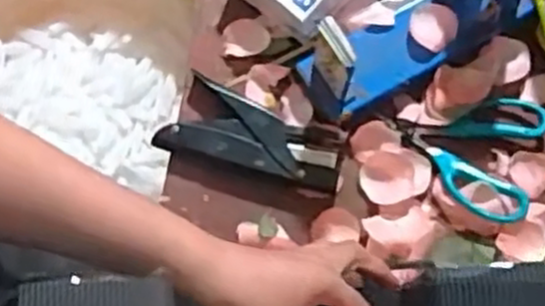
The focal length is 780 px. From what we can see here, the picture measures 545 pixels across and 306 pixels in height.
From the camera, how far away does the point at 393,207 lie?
64.0 cm

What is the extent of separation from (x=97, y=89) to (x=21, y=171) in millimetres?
1006

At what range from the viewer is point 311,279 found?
0.504 meters

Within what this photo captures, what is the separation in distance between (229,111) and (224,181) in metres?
0.060

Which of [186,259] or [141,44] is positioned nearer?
[186,259]

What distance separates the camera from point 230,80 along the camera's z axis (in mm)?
691

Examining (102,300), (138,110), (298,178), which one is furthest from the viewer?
(138,110)

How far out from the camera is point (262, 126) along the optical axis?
64.5cm

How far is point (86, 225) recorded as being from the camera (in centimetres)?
46.8

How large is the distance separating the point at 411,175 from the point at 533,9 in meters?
0.177

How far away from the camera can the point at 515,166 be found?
2.164ft

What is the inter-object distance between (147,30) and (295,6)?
0.881 m

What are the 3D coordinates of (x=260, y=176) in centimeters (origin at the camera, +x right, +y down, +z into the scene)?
(-1.1, 2.0, 65.7)

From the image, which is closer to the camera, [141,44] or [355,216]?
[355,216]

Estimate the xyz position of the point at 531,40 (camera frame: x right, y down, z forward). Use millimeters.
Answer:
(222, -97, 672)

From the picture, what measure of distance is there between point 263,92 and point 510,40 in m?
0.221

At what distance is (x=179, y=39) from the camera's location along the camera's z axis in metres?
1.467

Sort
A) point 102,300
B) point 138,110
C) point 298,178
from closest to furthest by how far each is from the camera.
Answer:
point 102,300 < point 298,178 < point 138,110

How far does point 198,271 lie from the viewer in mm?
477

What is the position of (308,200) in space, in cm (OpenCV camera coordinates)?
(3.0, 4.0, 64.9)

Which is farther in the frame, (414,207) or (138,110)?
(138,110)

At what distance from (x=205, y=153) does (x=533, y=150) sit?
276 millimetres

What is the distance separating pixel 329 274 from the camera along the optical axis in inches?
20.30
